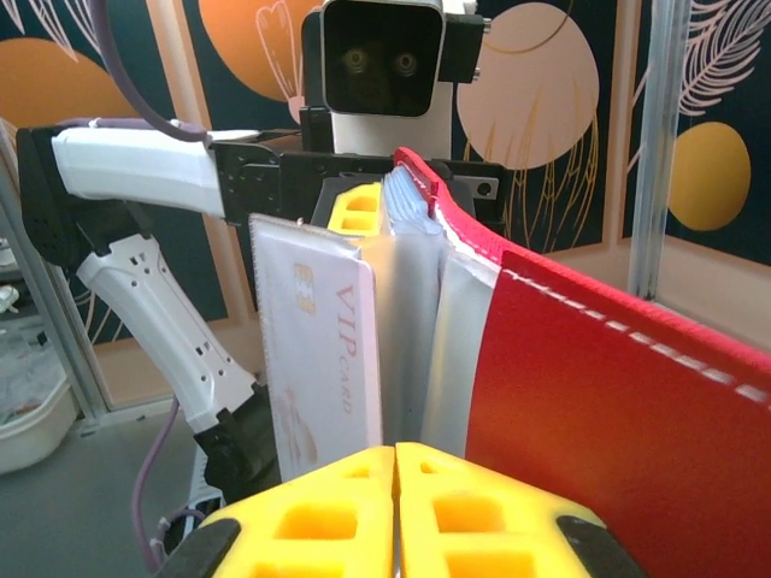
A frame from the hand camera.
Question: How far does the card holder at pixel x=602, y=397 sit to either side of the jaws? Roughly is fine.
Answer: 0.03 m to the right

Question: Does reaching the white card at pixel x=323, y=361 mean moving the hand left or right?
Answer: left

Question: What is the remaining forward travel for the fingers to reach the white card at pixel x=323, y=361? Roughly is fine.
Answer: 0.02 m

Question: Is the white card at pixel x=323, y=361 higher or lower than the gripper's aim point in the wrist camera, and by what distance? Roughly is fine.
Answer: 0.01 m up

